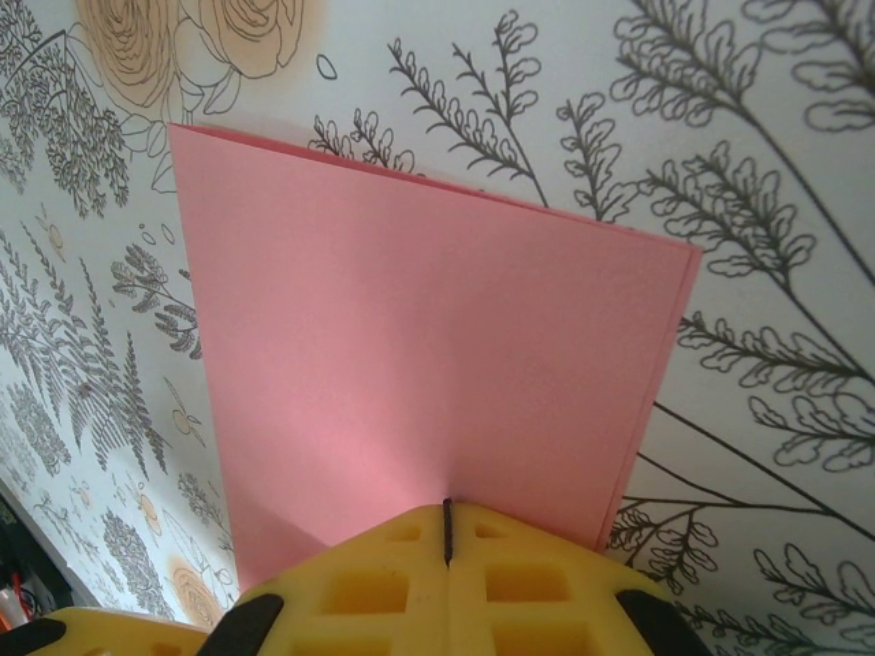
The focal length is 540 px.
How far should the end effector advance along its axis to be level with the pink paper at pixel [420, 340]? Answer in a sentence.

Along where the gripper points, the separation between its tips and the pink paper at pixel [420, 340] is 0.6 centimeters.

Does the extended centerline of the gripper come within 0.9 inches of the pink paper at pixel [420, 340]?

no

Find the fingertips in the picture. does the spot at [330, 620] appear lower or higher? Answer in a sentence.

In the picture, the spot at [330, 620] appears lower than the fingertips.

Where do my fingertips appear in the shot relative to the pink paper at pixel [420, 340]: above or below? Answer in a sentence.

The fingertips appear below the pink paper at pixel [420, 340] in the shot.

